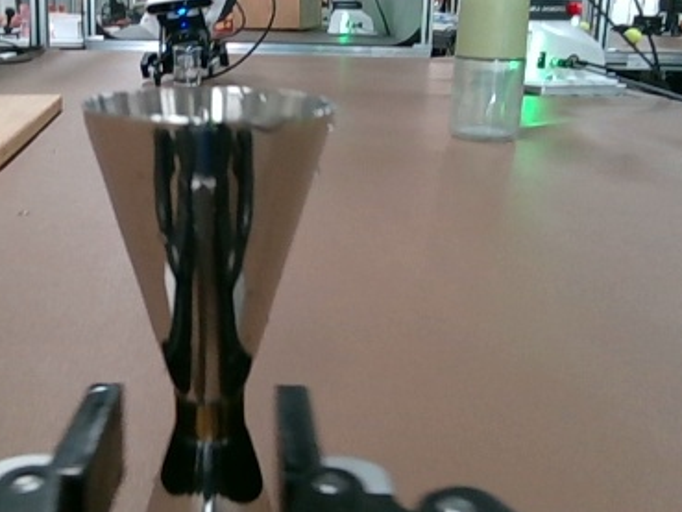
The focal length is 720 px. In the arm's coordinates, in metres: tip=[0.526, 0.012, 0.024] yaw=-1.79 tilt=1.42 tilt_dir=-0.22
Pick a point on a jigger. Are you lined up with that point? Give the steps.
Jigger: at (206, 202)
Going straight down, the gripper lands at: (197, 424)
Gap right in the picture ~ 0.004 m
Gap up in the picture ~ -0.029 m (measured parallel to the ground, though from here the point appears above the landing spot)
Picture right, in the arm's axes = (cos(yaw), sin(yaw)) = (cos(-1.79), sin(-1.79)) = (-0.217, -0.976)
Picture up, in the arm's axes = (-sin(yaw), cos(yaw)) = (0.976, -0.217)
Move = gap right * picture right + gap up * picture up = 0.004 * (-0.217, -0.976) + (-0.029) * (0.976, -0.217) = (-0.029, 0.002) m
Goal = tip + move = (0.526, 0.012) + (-0.029, 0.002) = (0.497, 0.014) m
Length of the move = sqrt((-0.029)**2 + 0.002**2) = 0.029 m
Lined up (within 0.02 m)? 0.029 >= 0.02, so no
